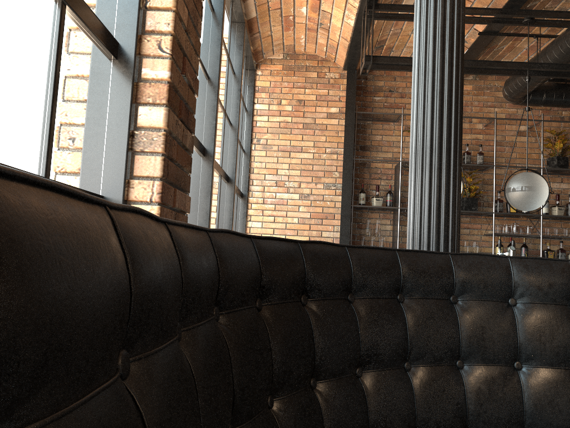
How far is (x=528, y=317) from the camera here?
1385 mm

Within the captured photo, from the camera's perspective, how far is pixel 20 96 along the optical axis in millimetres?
1209

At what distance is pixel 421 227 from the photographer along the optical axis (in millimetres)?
1894

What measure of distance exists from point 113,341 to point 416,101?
1830 millimetres

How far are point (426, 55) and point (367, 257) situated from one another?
1.07 meters

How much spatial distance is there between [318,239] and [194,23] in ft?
13.1

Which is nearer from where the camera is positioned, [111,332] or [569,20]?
[111,332]

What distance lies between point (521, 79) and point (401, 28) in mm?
1387

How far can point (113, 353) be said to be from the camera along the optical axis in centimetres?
34

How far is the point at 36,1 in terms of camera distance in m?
1.26

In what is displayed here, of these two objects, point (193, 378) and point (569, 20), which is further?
point (569, 20)

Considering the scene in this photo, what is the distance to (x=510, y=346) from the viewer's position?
1359 mm

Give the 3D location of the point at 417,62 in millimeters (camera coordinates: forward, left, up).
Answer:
(1980, -533, 608)

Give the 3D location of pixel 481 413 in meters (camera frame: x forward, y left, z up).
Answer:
(1.29, -0.51, -0.52)

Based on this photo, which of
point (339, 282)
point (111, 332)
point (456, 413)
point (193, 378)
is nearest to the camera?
point (111, 332)

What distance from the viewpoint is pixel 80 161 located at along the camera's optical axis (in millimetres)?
1558

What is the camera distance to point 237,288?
812 millimetres

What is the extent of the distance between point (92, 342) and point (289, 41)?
589 centimetres

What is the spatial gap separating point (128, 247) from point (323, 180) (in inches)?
220

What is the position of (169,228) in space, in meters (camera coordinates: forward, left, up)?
(0.59, 0.14, -0.02)

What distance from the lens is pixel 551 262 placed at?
1.45 meters

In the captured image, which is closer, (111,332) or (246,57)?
(111,332)

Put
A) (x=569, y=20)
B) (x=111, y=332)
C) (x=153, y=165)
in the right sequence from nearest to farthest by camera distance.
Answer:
1. (x=111, y=332)
2. (x=153, y=165)
3. (x=569, y=20)
